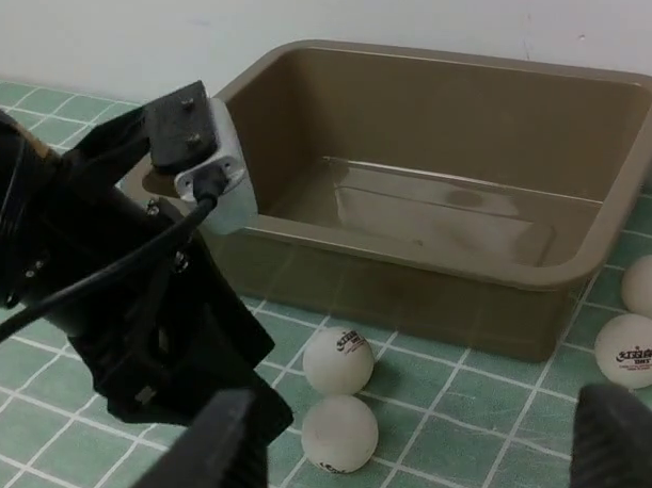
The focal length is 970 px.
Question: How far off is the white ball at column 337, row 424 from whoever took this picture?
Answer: The depth is 50.5 centimetres.

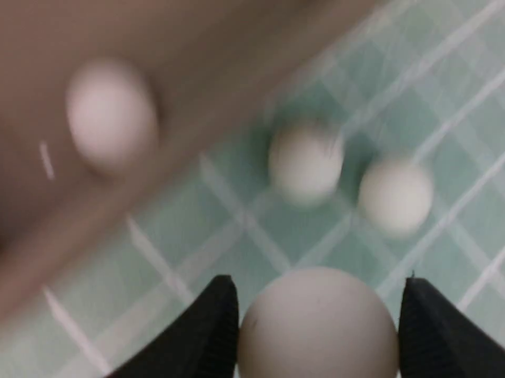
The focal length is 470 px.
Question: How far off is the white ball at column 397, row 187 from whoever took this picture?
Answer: The depth is 26.5 centimetres.

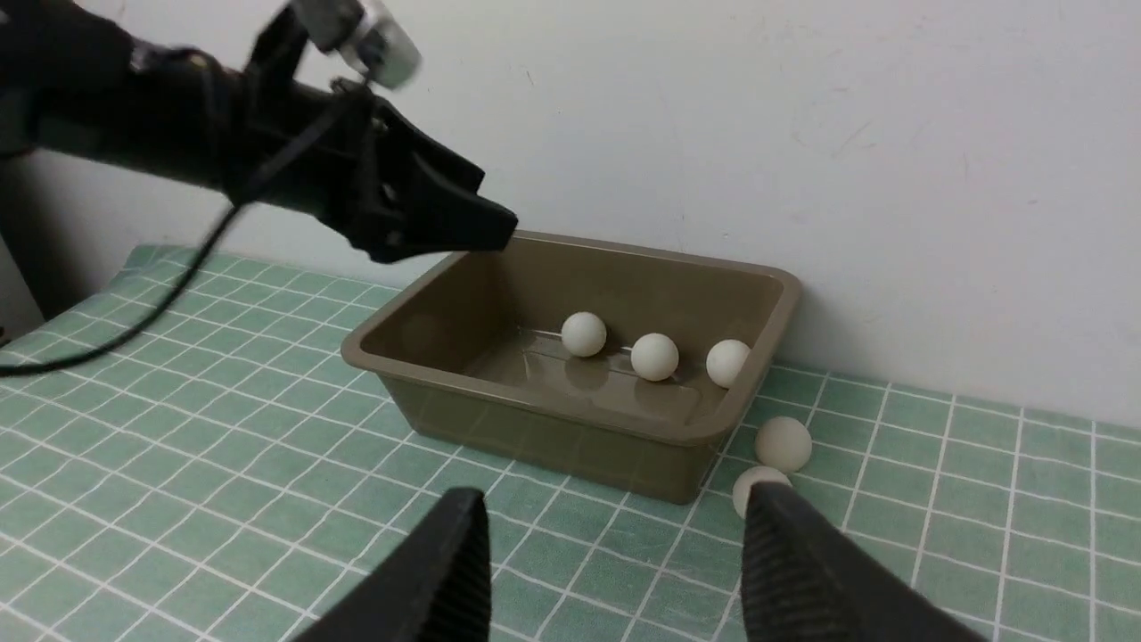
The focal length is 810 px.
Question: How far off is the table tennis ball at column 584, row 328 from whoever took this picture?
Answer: The depth is 69.9 centimetres.

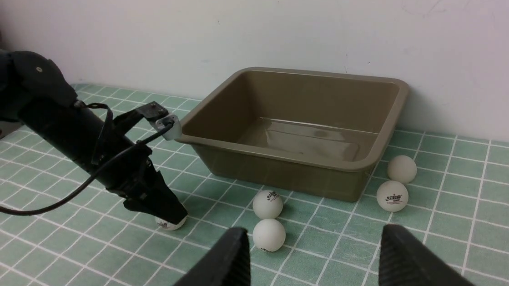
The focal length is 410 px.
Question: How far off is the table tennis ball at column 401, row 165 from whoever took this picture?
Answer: The depth is 56.0 centimetres.

